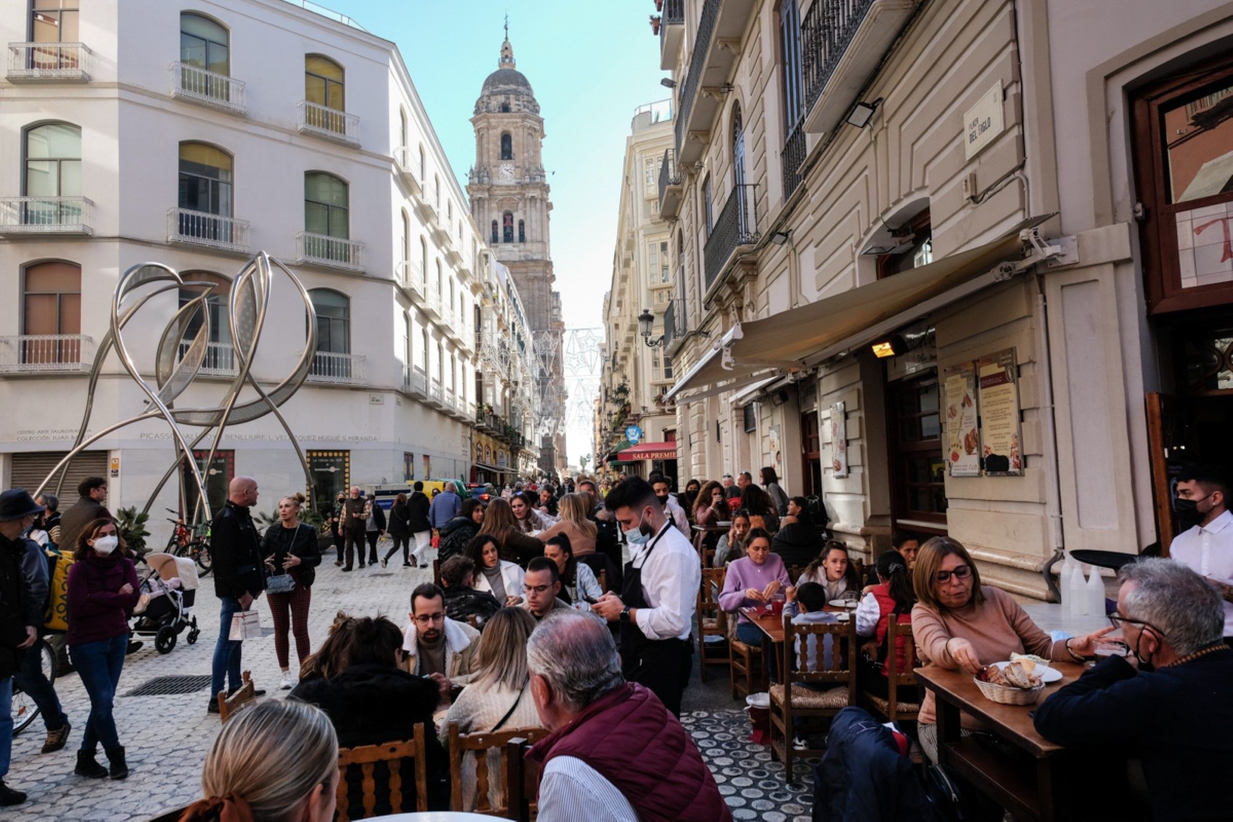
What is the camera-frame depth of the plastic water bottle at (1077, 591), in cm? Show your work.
Edges: (1076, 560), (1078, 615)
True span across the line of sight ≈ 32.0 cm
Span in the image = √((1078 - 1076)² + (615 - 560)²) = 55 px
Focal length ≈ 770 px
Depth = focal length × true span / span in the image = 770 × 32.0 / 55 = 448.0 cm
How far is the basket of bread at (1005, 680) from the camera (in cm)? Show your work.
Edges: (974, 681), (1043, 681)
True span across the line of sight ≈ 27.0 cm
Span in the image = 1043 - 974 = 69 px
Depth = focal length × true span / span in the image = 770 × 27.0 / 69 = 301.3 cm
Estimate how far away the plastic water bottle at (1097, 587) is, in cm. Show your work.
Edges: (1094, 566), (1097, 616)
True span across the line of sight ≈ 28.6 cm
Span in the image = √((1097 - 1094)² + (616 - 566)²) = 50 px
Depth = focal length × true span / span in the image = 770 × 28.6 / 50 = 440.4 cm
